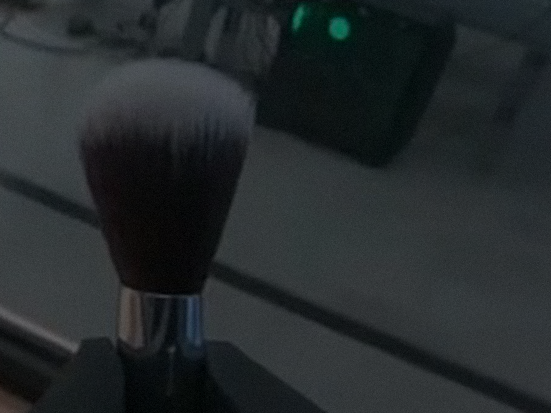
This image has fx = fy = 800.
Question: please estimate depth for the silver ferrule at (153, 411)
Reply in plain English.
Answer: About 0.09 meters.

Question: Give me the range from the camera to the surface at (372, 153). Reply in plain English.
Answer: That's 2.74 meters.

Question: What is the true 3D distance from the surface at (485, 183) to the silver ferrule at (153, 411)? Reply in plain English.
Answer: About 2.92 meters apart.

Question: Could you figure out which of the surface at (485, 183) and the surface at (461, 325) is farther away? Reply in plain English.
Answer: The farther one is the surface at (485, 183).

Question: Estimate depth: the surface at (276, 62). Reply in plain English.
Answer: Roughly 2.71 meters.

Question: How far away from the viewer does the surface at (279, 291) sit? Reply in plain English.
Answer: 2.00 meters from the camera.

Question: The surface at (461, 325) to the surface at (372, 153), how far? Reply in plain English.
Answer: I'd say 0.78 meters.

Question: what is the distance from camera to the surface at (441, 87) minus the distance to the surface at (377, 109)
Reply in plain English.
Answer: Just about 0.95 meters.

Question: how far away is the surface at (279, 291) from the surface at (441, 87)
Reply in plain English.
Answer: ~1.89 meters

